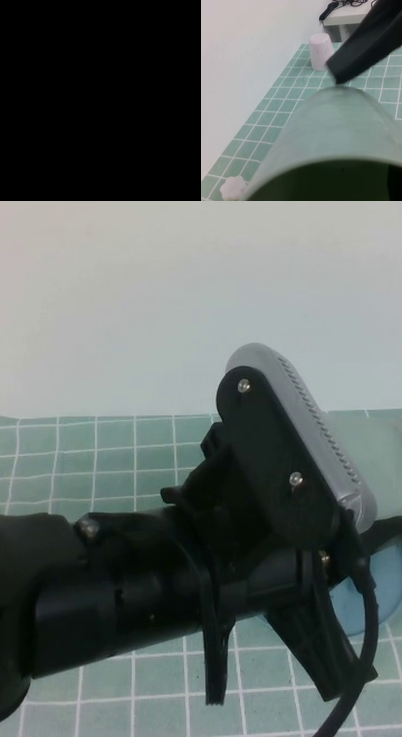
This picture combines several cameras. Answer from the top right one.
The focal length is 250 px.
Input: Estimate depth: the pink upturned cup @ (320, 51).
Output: The depth is 62.8 centimeters.
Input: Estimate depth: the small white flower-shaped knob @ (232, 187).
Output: The depth is 30.2 centimeters.
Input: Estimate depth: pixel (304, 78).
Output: The depth is 66.3 centimeters.
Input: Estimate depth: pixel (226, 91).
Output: The depth is 52.7 centimeters.
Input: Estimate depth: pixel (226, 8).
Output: The depth is 49.3 centimeters.
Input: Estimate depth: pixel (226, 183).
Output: The depth is 30.6 centimeters.
